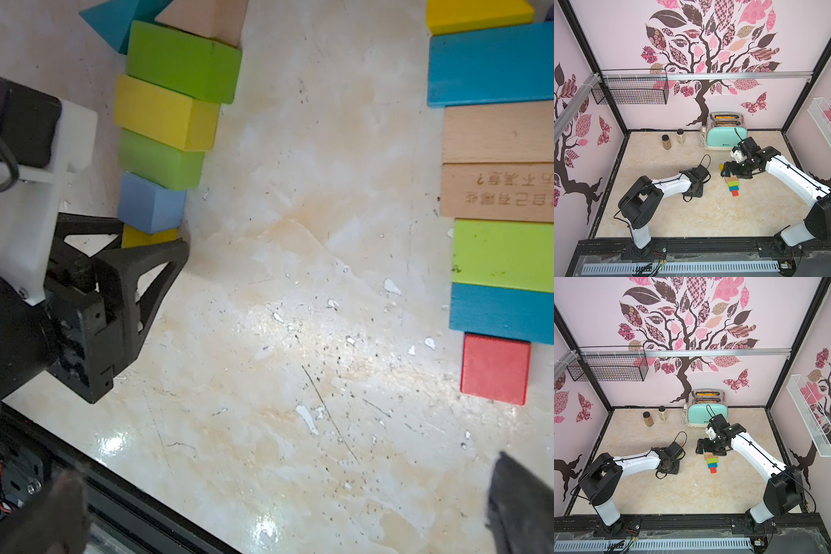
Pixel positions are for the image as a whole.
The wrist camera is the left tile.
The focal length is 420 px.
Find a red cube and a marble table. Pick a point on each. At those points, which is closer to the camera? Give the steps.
Red cube: pixel (495, 368), depth ≈ 21.0 cm
Marble table: pixel (286, 293), depth ≈ 27.1 cm
Depths: 21.0 < 27.1
Closer: red cube
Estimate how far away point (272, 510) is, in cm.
30.9
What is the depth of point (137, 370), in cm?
34.5
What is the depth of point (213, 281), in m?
0.294
